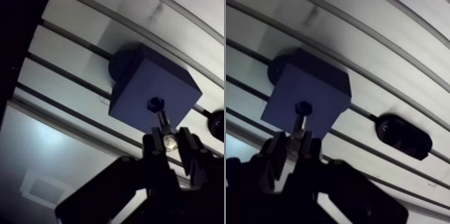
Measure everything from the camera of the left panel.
Given the surface at [52, 28] and the blue block near [143, 83], return the one closer to the camera. blue block near [143, 83]
Can you measure the surface at [89, 172] to the blue block near [143, 83]? (Unit: cm) Just the number. 20.9
Which is the closer of the two, the surface at [164, 24] or the surface at [15, 119]? surface at [164, 24]
What is the depth value of the surface at [11, 196]? (Unit: cm) Just the number. 42.9
Work out which of the surface at [167, 22] and the surface at [89, 172] is closer to the camera. surface at [167, 22]
How far is the surface at [104, 80] from where the picture was taken? (Unit: cm) Just the number. 30.5
